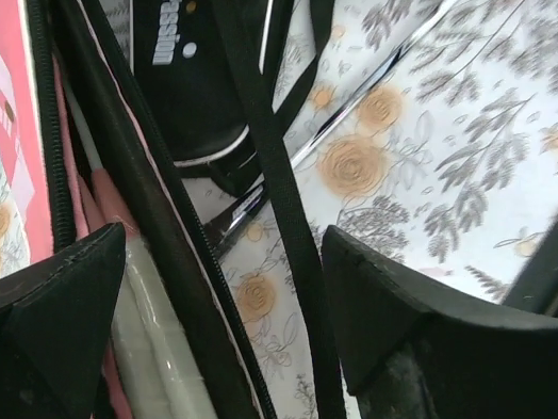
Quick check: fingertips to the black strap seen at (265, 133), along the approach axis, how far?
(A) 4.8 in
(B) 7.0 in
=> (A)
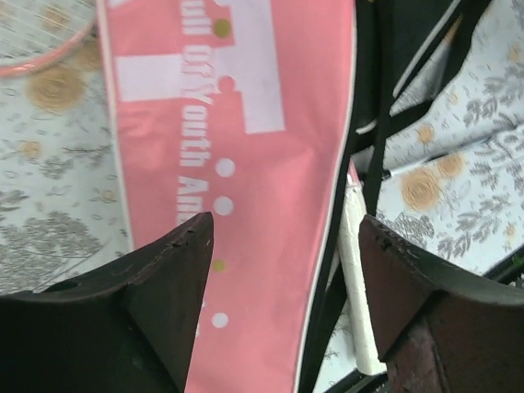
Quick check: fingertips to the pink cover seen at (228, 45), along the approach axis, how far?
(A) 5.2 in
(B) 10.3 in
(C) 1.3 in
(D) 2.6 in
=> (A)
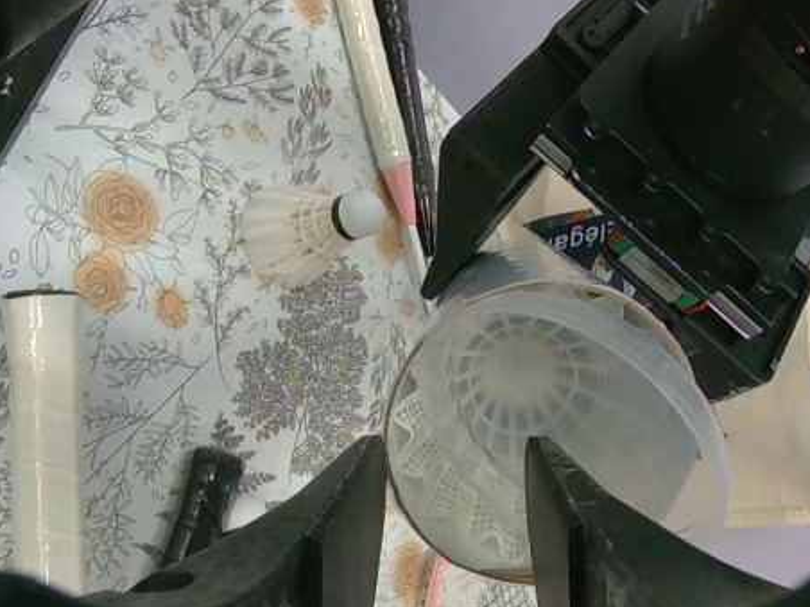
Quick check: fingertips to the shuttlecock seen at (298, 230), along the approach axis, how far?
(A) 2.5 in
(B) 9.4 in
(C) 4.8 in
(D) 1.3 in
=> (B)
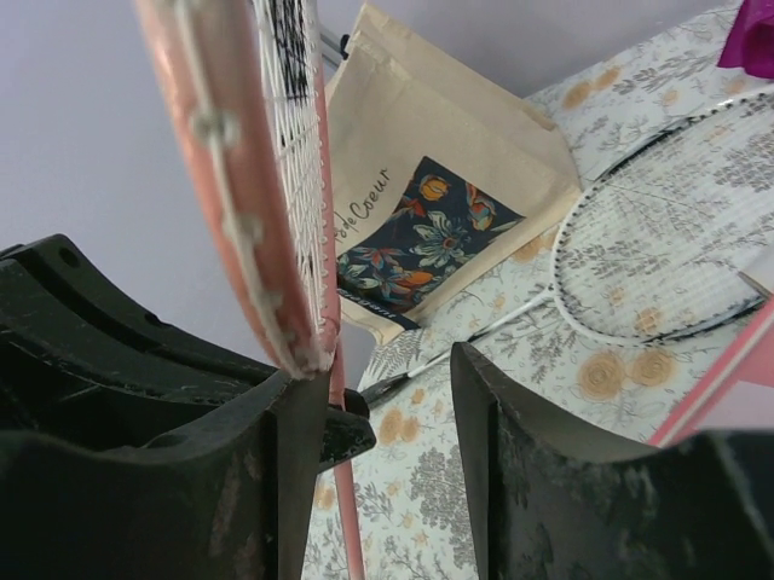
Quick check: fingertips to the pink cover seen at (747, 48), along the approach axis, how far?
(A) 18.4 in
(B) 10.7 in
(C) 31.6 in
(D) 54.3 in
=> (B)
